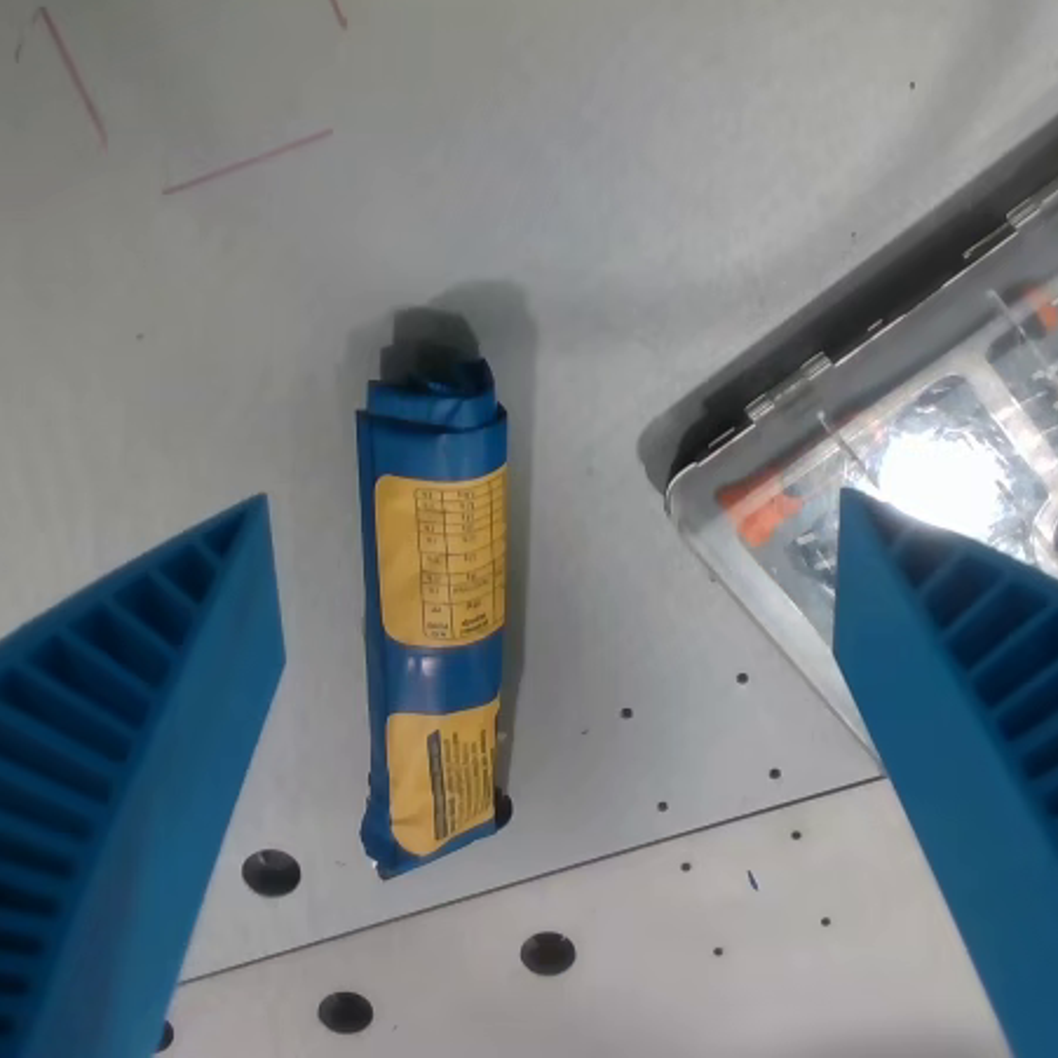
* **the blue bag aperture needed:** 3.8 centimeters
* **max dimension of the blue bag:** 14.7 centimeters
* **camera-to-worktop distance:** 36.3 centimeters
